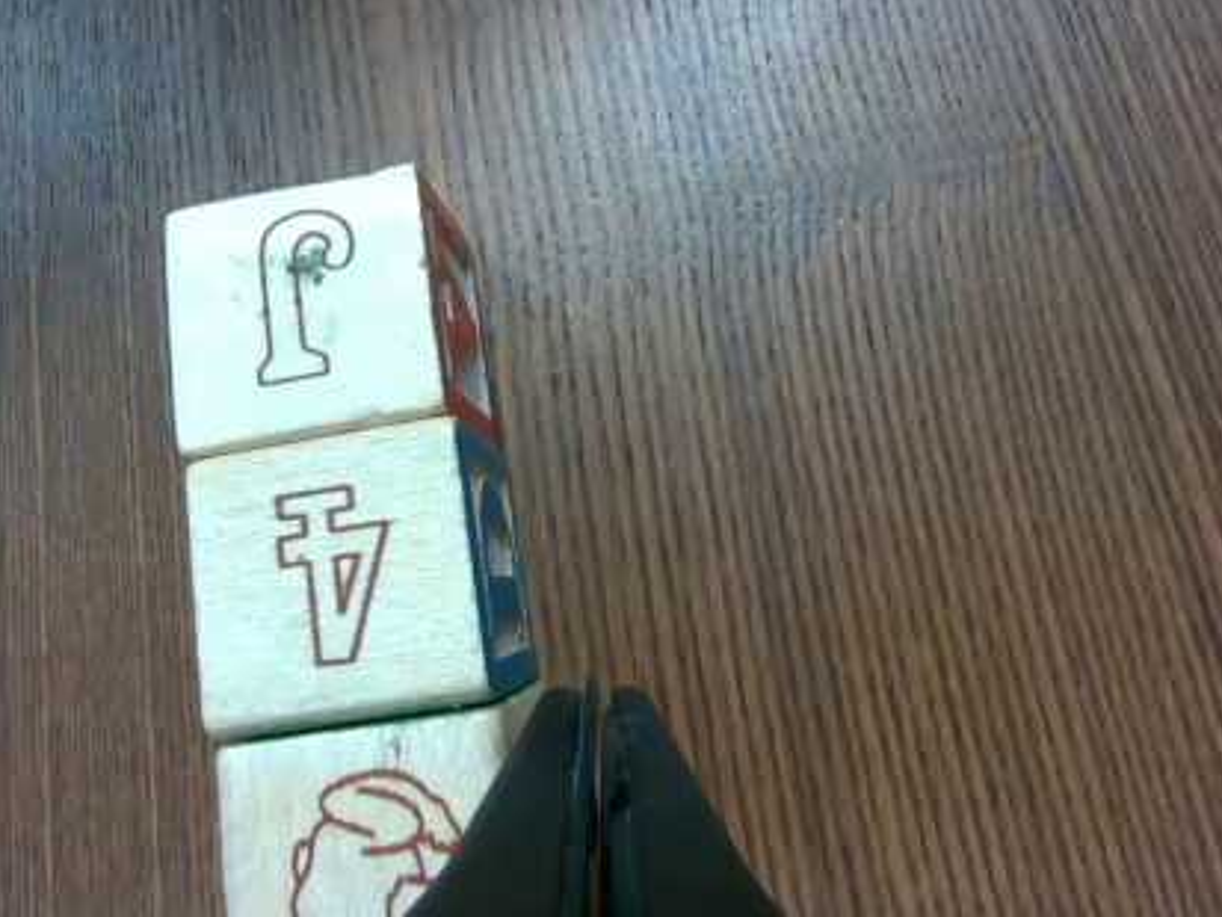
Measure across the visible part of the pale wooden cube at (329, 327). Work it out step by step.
Physical span ~ 2.8 cm
Opposite edges: (321, 183), (336, 428)
Span in pixels = sqrt((336 - 321)**2 + (428 - 183)**2) = 245 px
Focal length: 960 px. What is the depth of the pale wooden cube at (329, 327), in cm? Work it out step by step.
Depth = focal length * physical span / span in pixels = 960 * 2.8 / 245 = 11.0 cm
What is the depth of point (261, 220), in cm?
10.9
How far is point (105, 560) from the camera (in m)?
0.13
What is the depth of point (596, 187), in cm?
13.7
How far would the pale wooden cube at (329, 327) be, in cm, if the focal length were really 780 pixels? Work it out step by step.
Depth = focal length * physical span / span in pixels = 780 * 2.8 / 245 = 8.9 cm
